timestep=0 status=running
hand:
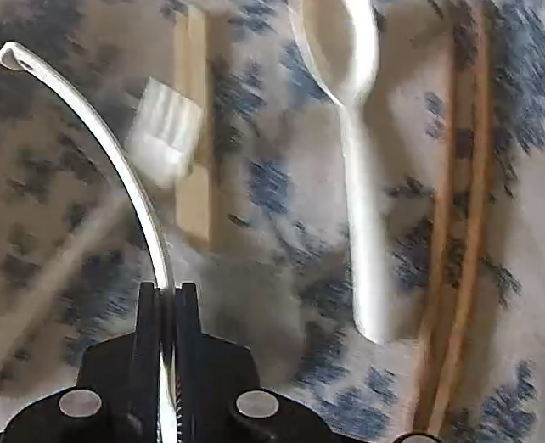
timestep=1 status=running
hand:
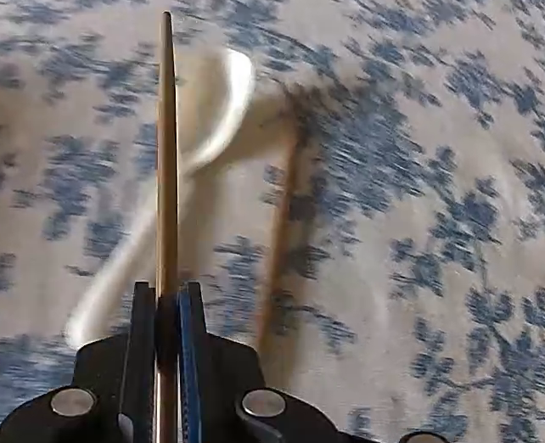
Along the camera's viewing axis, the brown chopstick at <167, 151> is 15 cm out.
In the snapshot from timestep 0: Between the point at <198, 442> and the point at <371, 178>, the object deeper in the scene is the point at <371, 178>.
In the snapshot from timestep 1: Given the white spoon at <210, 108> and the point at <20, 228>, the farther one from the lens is the white spoon at <210, 108>.
